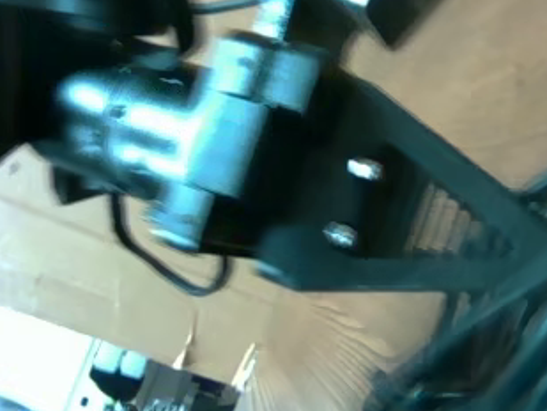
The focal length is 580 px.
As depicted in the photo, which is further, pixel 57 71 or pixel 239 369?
pixel 239 369

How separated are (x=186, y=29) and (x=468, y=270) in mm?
136

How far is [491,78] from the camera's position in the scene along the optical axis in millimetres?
550

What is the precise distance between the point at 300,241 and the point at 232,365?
82.2 cm

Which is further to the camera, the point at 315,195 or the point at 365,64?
the point at 365,64

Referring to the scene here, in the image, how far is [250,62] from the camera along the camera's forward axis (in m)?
0.164

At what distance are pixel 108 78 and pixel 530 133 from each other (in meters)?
0.350

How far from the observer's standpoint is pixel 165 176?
0.663 feet

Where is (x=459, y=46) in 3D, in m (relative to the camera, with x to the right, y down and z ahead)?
(0.221, -0.188, 0.664)

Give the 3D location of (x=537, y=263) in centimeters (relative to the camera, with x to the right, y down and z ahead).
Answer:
(7.6, 1.7, 15.7)

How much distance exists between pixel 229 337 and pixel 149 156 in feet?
2.563

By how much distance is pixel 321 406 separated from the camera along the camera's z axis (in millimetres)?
622

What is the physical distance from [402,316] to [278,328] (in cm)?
38.8

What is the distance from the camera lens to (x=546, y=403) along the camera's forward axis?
0.390ft

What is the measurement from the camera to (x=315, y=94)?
0.535 ft

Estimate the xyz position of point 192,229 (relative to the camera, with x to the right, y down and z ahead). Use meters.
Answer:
(-0.022, 0.007, 0.163)

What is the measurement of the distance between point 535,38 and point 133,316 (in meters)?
0.697

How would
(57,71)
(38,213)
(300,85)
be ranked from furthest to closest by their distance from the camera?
1. (38,213)
2. (57,71)
3. (300,85)

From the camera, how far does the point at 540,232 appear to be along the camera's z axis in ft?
0.525

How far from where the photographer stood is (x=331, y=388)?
0.616m

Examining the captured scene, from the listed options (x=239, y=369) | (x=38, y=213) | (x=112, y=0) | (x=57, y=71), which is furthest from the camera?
(x=239, y=369)

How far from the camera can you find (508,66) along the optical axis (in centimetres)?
52.4

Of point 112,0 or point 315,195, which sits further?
point 112,0
